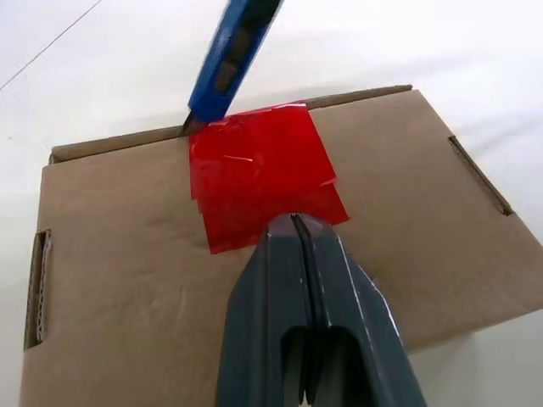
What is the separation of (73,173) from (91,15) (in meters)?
0.250

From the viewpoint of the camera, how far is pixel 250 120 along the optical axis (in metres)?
0.129

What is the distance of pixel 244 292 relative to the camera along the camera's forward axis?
0.065 m

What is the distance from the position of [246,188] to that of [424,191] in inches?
2.45

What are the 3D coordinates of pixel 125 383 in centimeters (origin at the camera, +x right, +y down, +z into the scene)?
(-3.6, 4.4, 8.1)

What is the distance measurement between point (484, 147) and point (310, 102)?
116 mm

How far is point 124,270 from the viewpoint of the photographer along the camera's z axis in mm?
98

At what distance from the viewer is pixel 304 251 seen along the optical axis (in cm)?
7.0

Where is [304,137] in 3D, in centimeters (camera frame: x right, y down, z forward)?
(1.2, -2.5, 12.6)

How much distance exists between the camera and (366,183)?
0.386ft

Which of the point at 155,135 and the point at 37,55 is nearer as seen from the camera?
the point at 155,135

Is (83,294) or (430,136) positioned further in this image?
(430,136)

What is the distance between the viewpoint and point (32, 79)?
24.5cm

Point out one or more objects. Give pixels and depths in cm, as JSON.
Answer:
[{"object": "blue cutter", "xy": [231, 52], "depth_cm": 10.7}, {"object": "red tape", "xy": [259, 174], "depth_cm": 11.7}]

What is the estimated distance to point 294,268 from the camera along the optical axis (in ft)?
0.213

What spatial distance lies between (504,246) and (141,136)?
132mm

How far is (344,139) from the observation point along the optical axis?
12.8cm

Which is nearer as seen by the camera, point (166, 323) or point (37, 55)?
point (166, 323)
